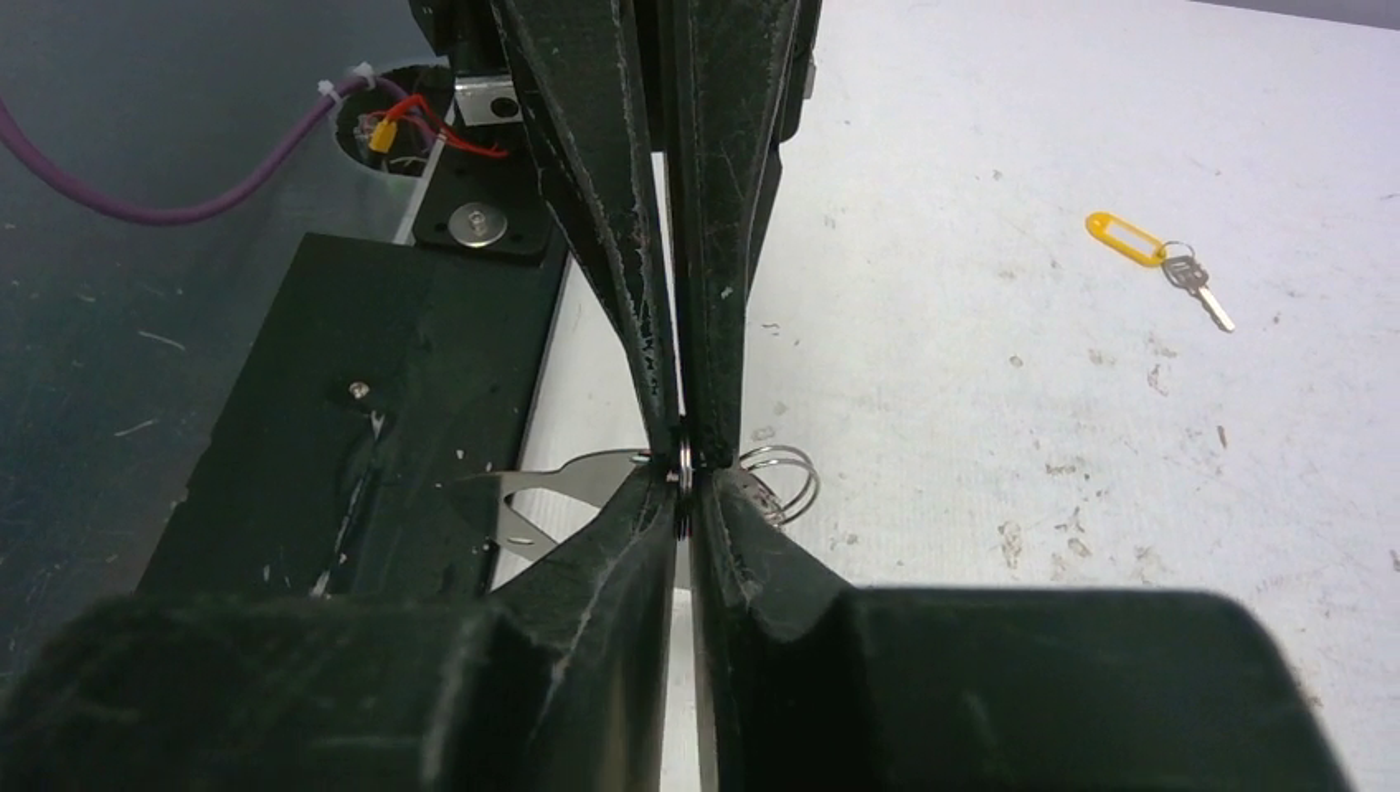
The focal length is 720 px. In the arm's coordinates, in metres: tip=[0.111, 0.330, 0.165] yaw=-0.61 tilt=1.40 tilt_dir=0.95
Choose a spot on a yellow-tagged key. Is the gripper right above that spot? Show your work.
Yellow-tagged key: pixel (1115, 231)
Going straight down, the gripper lands at: (680, 482)
Error right in the image ≈ 0.272 m
Error up in the image ≈ 0.240 m
Image right, in the arm's axes = (cos(yaw), sin(yaw)) = (cos(-0.61), sin(-0.61)) = (0.820, -0.573)
Image up, in the arm's axes = (-sin(yaw), cos(yaw)) = (0.573, 0.820)
Move = error right · image right + error up · image up = 0.272 · (0.820, -0.573) + 0.240 · (0.573, 0.820) = (0.361, 0.041) m
New position = tip + move = (0.111, 0.330) + (0.361, 0.041) = (0.472, 0.371) m
Distance to move = √(0.361² + 0.041²) = 0.363 m
Lined up (within 0.02 m)? 0.363 ≥ 0.02, so no
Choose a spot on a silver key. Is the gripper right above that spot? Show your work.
Silver key: pixel (1182, 271)
Going straight down, the gripper lands at: (680, 482)
Error right in the image ≈ 0.305 m
Error up in the image ≈ 0.212 m
Image right, in the arm's axes = (cos(yaw), sin(yaw)) = (cos(-0.61), sin(-0.61)) = (0.820, -0.573)
Image up, in the arm's axes = (-sin(yaw), cos(yaw)) = (0.573, 0.820)
Move = error right · image right + error up · image up = 0.305 · (0.820, -0.573) + 0.212 · (0.573, 0.820) = (0.372, -0.001) m
New position = tip + move = (0.111, 0.330) + (0.372, -0.001) = (0.483, 0.329) m
Distance to move = √(0.372² + (-0.001)²) = 0.372 m
Lined up (within 0.02 m)? 0.372 ≥ 0.02, so no
